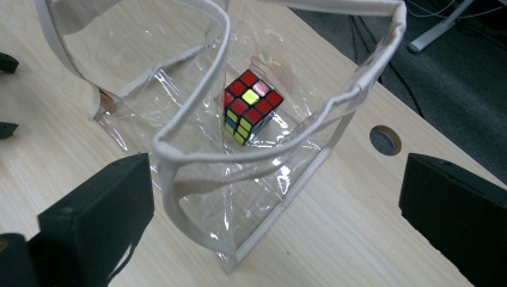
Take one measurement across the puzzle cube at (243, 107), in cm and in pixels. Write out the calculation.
Actual size ≈ 7.3 cm
Edge pixels: (225, 126), (267, 84)
Size in the image = √((267 − 225)² + (126 − 84)²) = 59 px
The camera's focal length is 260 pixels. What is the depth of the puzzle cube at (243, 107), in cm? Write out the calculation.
Distance = focal length × actual size / size in the image = 260 × 7.3 / 59 = 32.2 cm
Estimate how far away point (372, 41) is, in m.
1.436
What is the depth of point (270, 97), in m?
0.302
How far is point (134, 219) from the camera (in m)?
0.076
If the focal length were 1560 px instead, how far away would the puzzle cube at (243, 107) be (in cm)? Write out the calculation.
Distance = focal length × actual size / size in the image = 1560 × 7.3 / 59 = 193.0 cm
